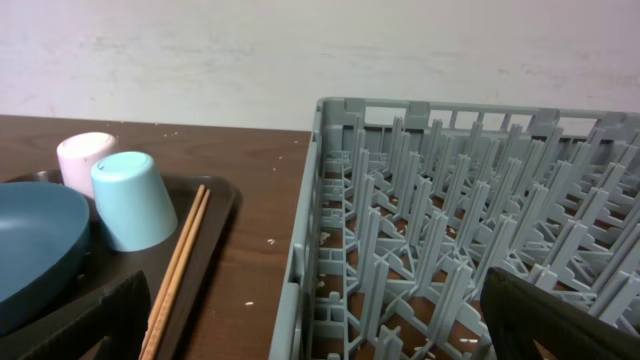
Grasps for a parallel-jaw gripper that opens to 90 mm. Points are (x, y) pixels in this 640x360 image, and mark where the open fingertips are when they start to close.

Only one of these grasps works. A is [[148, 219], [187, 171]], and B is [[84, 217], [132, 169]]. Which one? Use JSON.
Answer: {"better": "B", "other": "slips"}

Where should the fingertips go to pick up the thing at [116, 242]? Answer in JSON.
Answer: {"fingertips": [[82, 204], [174, 181]]}

